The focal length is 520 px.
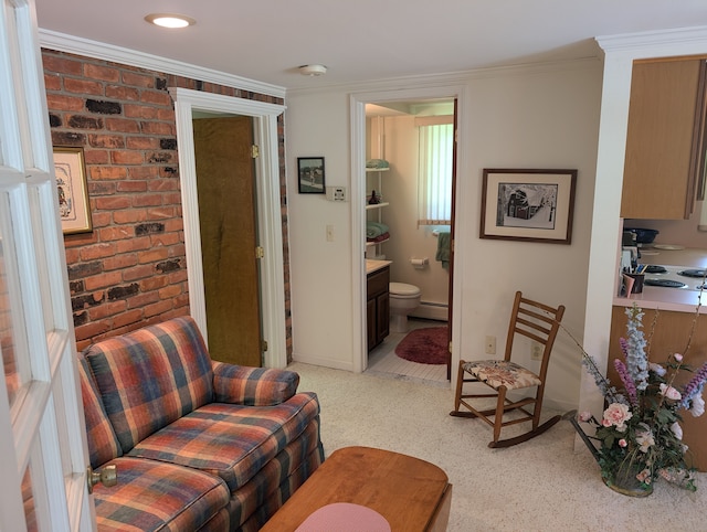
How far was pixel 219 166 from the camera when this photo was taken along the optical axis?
391cm

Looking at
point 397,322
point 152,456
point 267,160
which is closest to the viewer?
point 152,456

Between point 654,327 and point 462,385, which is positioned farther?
point 462,385

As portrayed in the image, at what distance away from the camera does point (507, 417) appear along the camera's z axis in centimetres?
332

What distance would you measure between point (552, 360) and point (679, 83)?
69.8 inches

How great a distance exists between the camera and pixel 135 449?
87.7 inches

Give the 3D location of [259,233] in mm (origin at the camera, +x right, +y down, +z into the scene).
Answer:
(-708, -244, 3936)

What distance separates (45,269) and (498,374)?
2636 millimetres

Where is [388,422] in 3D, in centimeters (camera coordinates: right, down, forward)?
(22, 98, 329)

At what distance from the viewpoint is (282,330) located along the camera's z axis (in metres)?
4.11

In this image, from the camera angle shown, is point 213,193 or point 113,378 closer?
point 113,378

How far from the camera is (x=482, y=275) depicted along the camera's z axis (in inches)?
138

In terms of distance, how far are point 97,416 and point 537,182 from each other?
2.69 meters

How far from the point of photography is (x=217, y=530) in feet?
6.34

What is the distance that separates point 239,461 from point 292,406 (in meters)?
0.48

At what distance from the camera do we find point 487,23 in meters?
2.23

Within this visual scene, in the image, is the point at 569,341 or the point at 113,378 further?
the point at 569,341

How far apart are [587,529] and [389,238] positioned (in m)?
3.62

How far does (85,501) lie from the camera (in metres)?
1.04

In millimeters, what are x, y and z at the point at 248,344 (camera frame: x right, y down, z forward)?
(-824, 617, 4102)

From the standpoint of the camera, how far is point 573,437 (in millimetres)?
3045

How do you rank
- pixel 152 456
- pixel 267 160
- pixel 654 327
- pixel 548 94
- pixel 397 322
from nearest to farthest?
pixel 152 456 → pixel 654 327 → pixel 548 94 → pixel 267 160 → pixel 397 322

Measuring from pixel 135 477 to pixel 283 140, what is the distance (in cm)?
266
